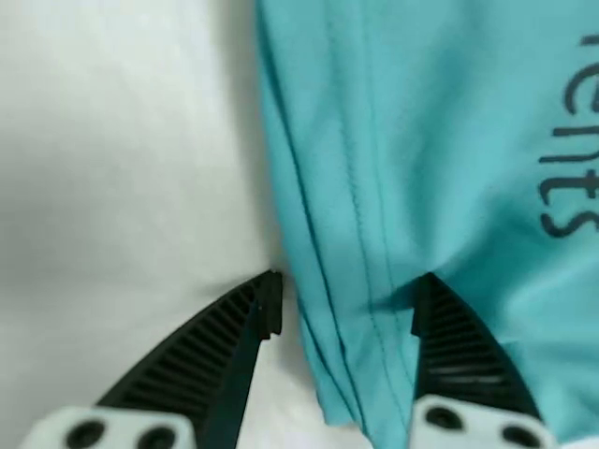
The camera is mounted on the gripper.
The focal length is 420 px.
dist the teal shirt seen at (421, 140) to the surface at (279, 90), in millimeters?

approx. 41 millimeters

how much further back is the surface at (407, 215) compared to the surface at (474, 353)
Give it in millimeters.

approx. 31 millimeters

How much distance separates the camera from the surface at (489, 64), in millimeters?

approx. 104 millimeters

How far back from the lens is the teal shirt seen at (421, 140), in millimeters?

approx. 114 millimeters

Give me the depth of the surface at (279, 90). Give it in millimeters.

approx. 104 millimeters

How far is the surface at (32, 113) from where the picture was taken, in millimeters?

approx. 109 millimeters

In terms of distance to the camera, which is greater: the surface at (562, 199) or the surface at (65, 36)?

the surface at (562, 199)

